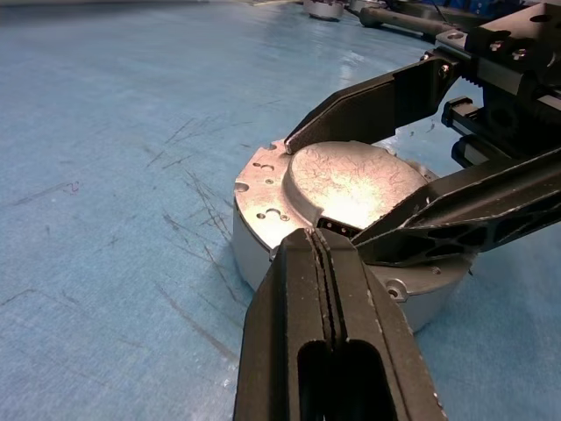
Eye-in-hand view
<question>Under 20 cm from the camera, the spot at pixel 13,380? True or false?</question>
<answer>true</answer>
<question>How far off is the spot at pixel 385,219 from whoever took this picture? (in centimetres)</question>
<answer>9.7</answer>
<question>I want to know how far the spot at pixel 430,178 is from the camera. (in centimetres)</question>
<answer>14.8</answer>
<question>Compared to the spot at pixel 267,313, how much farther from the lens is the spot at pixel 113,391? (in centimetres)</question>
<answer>3.1</answer>
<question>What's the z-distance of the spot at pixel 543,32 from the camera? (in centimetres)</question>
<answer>11.0</answer>
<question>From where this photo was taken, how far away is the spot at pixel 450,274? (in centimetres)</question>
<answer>10.2</answer>
